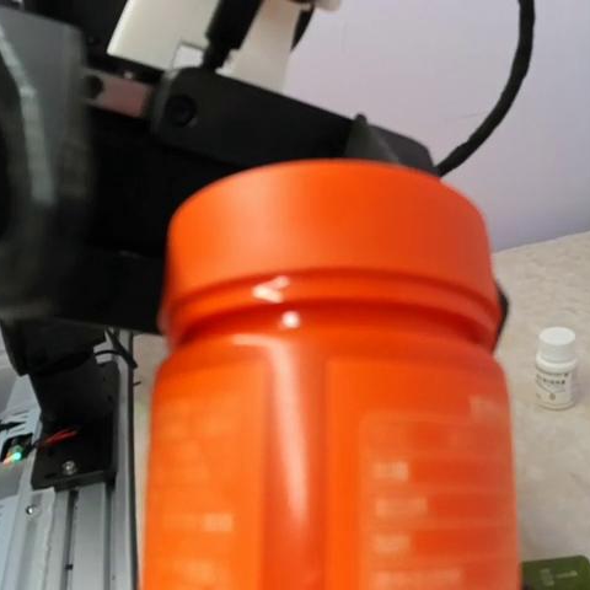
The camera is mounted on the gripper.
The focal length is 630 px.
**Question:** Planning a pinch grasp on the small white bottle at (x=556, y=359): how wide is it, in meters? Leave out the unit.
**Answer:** 0.030

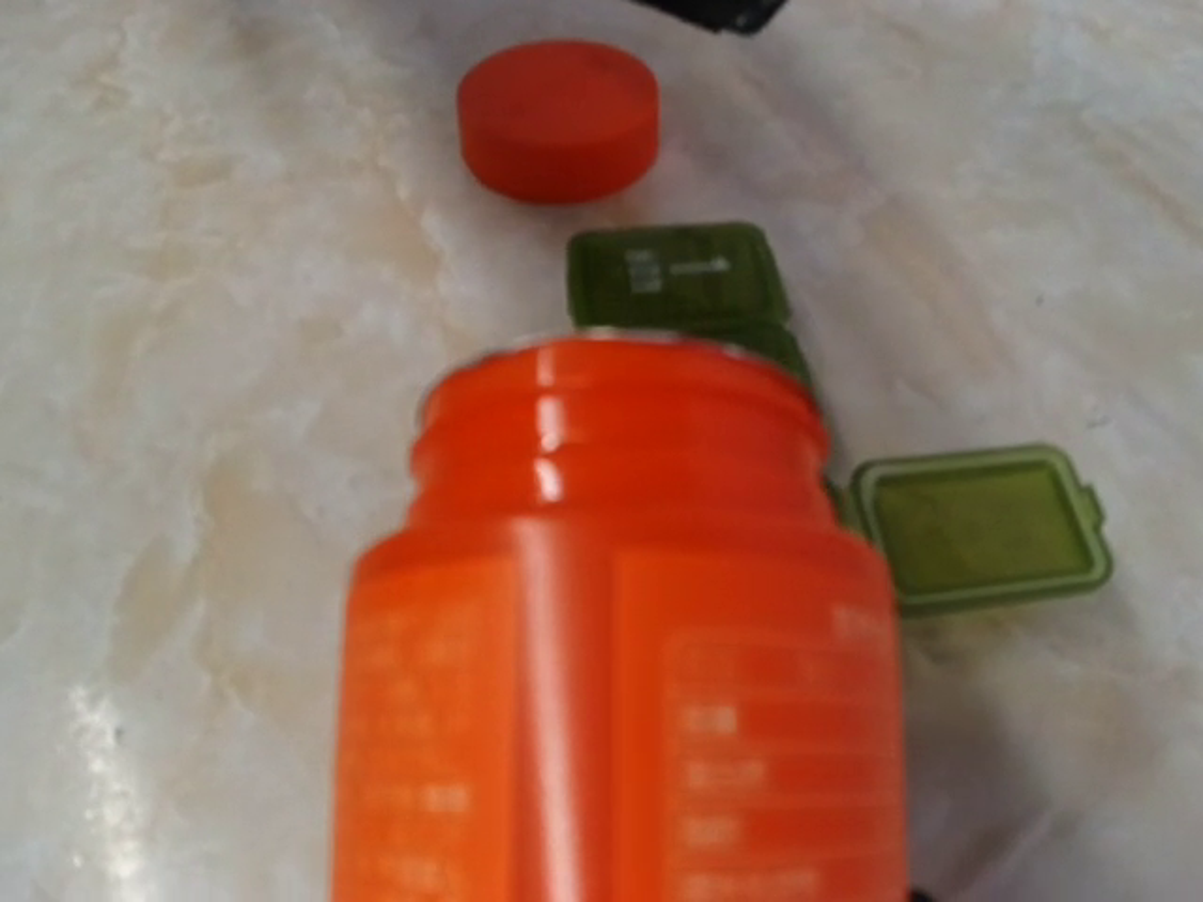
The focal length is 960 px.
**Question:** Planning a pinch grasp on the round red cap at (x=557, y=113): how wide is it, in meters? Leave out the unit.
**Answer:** 0.049

